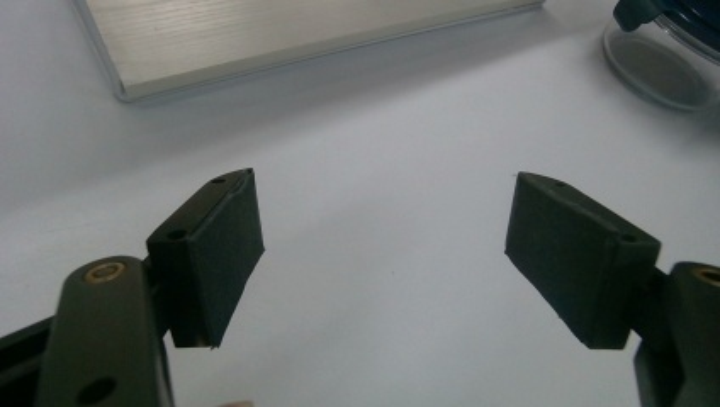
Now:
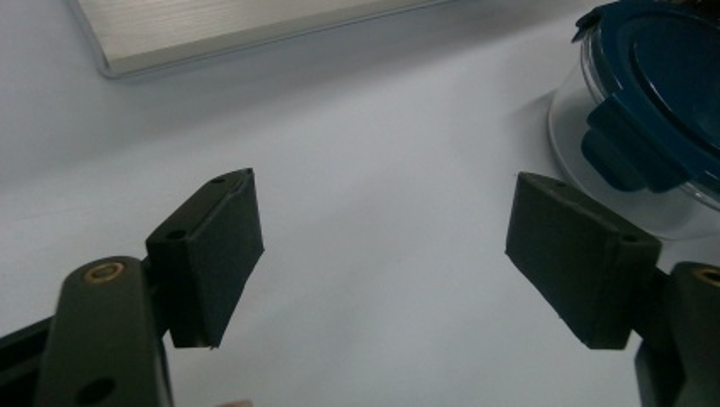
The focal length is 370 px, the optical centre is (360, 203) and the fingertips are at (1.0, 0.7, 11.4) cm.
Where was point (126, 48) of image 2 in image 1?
[141, 74]
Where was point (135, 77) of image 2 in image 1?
[149, 101]
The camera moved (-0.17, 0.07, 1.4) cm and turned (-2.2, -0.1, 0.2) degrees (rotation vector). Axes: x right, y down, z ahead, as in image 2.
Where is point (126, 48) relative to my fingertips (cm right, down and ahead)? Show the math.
In image 1: (141, 74)
Lens distortion: small, but the point shifts too little to triangulate reliably
Depth by eye ≈ 19.0 cm
Right of the camera ≈ -12.2 cm
Down from the camera ≈ -8.1 cm
Offset = (right, down, depth) - fingertips = (-12.2, -8.1, 19.0) - (1.0, 0.7, 11.4) = (-13.2, -8.8, 7.6) cm
Between the fingers? no
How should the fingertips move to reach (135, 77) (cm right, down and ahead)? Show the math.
In image 1: (149, 101)
Lens distortion: small, but the point shifts too little to triangulate reliably
Depth by eye ≈ 19.8 cm
Right of the camera ≈ -12.2 cm
Down from the camera ≈ -6.9 cm
Offset = (right, down, depth) - fingertips = (-12.2, -6.9, 19.8) - (1.0, 0.7, 11.4) = (-13.2, -7.6, 8.4) cm
Between the fingers? no
